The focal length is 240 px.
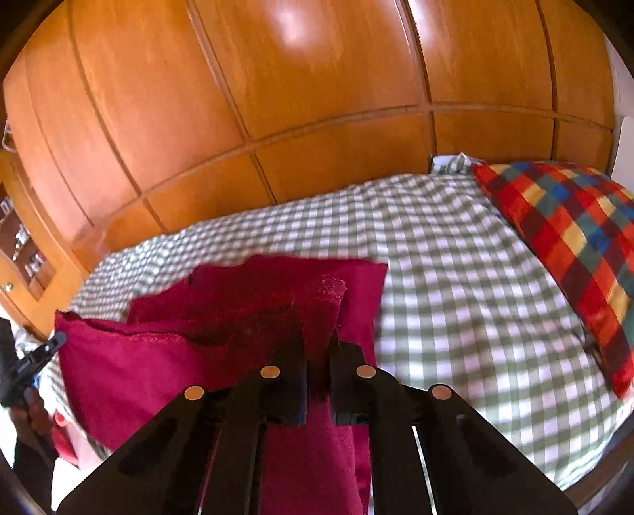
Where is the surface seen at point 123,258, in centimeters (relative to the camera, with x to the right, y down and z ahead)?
(-63.9, -2.2, 61.6)

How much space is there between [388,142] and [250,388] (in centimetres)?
51.2

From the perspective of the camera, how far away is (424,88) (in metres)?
0.353

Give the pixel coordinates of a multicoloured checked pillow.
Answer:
(566,237)

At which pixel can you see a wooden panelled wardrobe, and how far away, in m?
(317, 99), 0.398 m

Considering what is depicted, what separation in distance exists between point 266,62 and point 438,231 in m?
0.438

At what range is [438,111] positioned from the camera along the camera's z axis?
15.08 inches

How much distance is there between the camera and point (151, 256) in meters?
0.545

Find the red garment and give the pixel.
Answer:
(158, 356)

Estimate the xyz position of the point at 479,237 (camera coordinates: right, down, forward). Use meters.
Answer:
(0.232, -0.039, 0.291)

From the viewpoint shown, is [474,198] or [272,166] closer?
[474,198]

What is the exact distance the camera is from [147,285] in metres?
0.445

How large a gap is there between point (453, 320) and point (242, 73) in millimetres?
544

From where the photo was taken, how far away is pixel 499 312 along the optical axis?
0.213 m

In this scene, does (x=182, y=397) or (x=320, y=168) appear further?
(x=320, y=168)

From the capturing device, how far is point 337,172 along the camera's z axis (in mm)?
512

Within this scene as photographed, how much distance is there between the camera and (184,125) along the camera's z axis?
0.434 meters

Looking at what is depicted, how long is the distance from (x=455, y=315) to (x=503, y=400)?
109 millimetres

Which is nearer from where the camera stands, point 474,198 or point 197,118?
point 474,198

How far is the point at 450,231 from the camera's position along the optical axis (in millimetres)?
314
